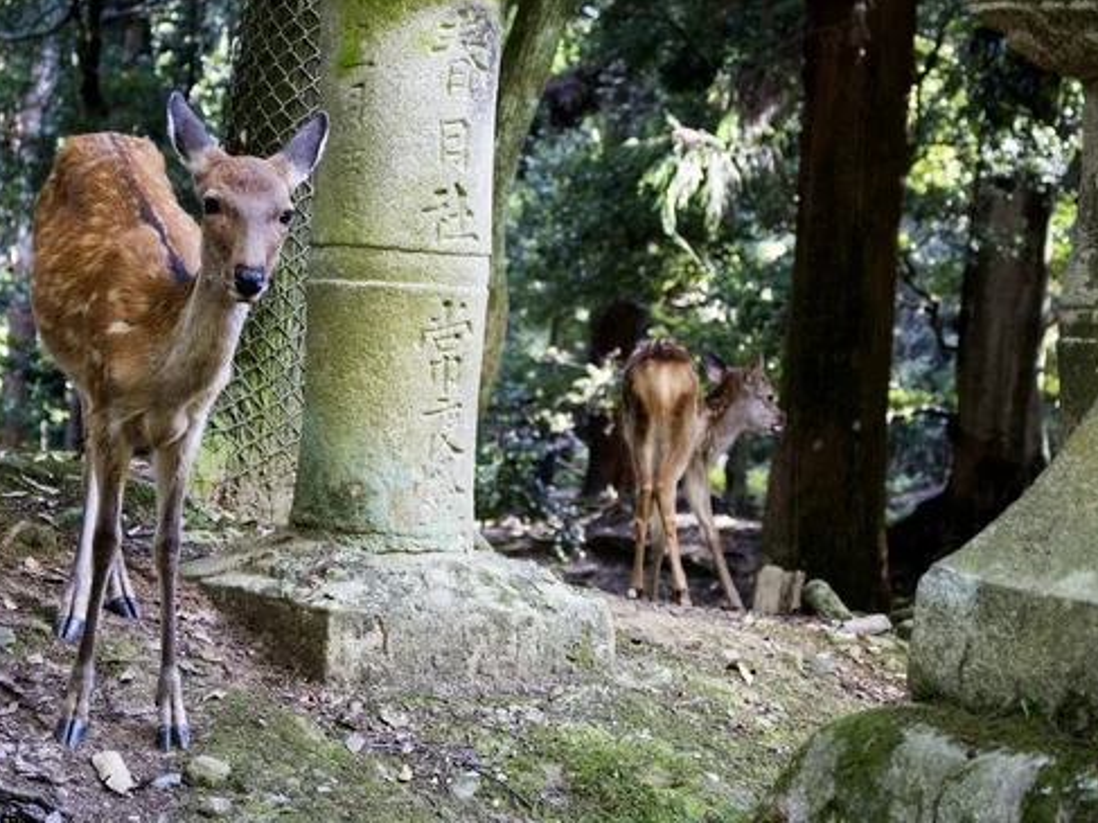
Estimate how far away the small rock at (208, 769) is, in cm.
514.5
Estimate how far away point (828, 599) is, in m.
9.55
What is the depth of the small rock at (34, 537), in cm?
686.3
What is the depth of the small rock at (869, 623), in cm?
899.2
